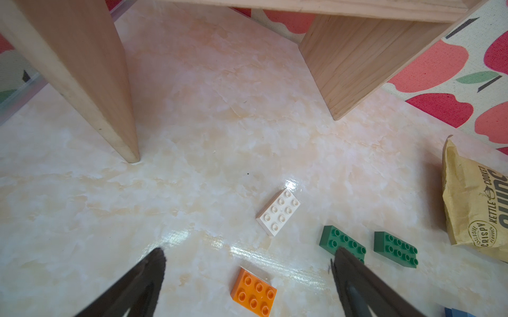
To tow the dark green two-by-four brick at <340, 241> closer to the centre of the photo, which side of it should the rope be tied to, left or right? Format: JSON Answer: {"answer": "left"}
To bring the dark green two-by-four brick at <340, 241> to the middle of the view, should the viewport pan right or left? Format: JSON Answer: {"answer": "right"}
